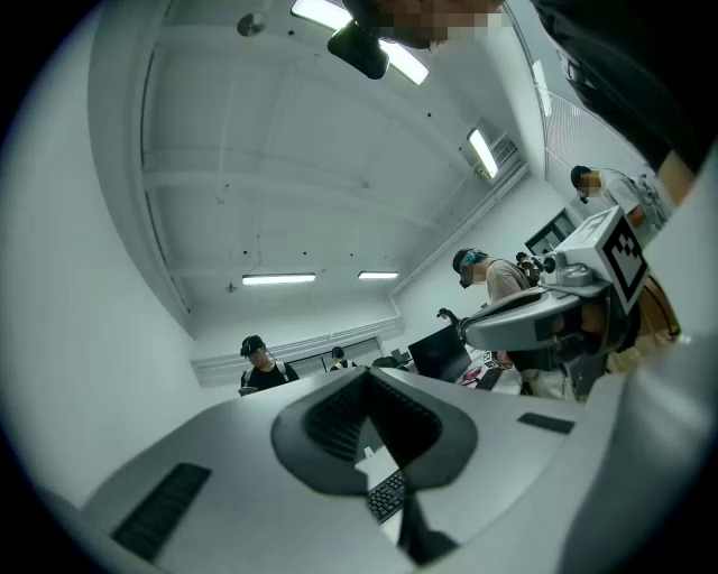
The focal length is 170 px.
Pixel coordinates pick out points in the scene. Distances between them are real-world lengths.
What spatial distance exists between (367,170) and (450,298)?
3.332m

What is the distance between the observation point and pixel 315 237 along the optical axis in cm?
301.0

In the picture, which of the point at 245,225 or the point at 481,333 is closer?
the point at 481,333

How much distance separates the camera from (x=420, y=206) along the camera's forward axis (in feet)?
10.938

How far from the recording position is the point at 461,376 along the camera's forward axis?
3.844 feet

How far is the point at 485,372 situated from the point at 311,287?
3.824 meters

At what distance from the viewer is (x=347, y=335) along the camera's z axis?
403.1 cm

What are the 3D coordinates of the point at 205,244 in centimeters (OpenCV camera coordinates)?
(-243.9, -62.2, 208.2)

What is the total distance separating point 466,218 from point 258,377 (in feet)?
14.787

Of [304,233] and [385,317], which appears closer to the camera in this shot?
[304,233]

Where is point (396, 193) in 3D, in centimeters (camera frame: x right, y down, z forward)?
(66.6, -167.8, 285.4)

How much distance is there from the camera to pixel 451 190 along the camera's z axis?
125.48 inches

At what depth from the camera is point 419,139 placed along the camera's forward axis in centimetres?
209.8

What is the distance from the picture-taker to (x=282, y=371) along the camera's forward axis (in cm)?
132.5

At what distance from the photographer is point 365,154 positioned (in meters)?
2.076

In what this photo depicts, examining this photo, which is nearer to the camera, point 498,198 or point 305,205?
point 305,205

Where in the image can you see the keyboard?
[386, 493]

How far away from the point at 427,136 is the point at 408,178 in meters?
0.798
